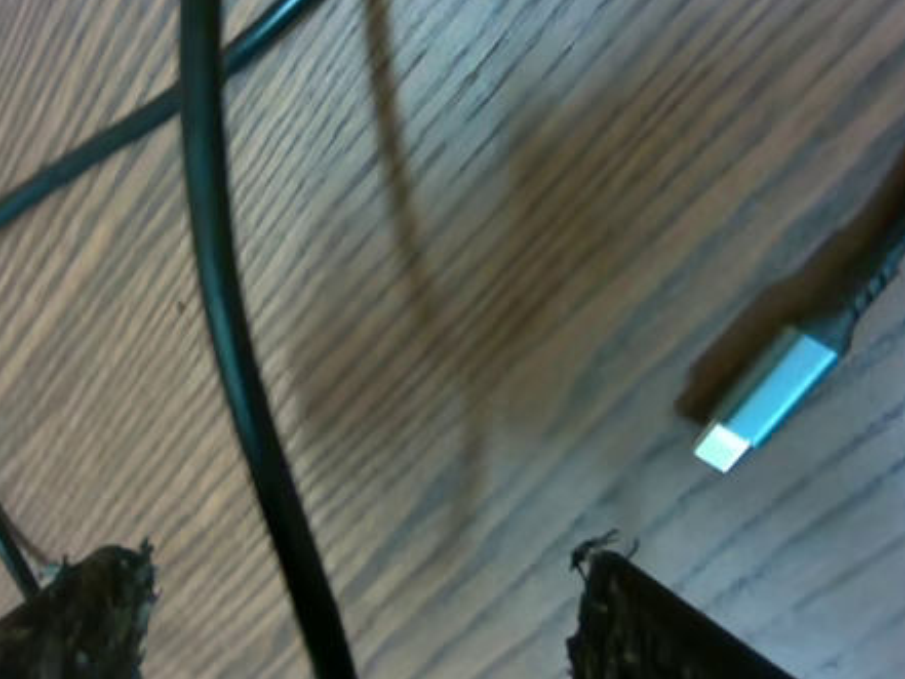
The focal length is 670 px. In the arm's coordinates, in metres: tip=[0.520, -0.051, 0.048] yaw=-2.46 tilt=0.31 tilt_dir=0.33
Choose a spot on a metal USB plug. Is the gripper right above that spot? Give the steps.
Metal USB plug: at (803, 353)
Spot straight below the gripper: (441, 431)
Error right in the picture ≈ 0.061 m
Error up in the picture ≈ 0.028 m
Picture right, in the arm's axes = (cos(yaw), sin(yaw)) = (cos(-2.46), sin(-2.46)) = (-0.777, -0.630)
Picture up, in the arm's axes = (-sin(yaw), cos(yaw)) = (0.630, -0.777)
Move = error right × picture right + error up × picture up = 0.061 × (-0.777, -0.630) + 0.028 × (0.630, -0.777) = (-0.030, -0.060) m
Goal = tip + move = (0.520, -0.051) + (-0.030, -0.060) = (0.490, -0.111) m
Distance to move = √((-0.030)² + (-0.060)²) = 0.067 m
Lined up (within 0.02 m)? 0.067 ≥ 0.02, so no
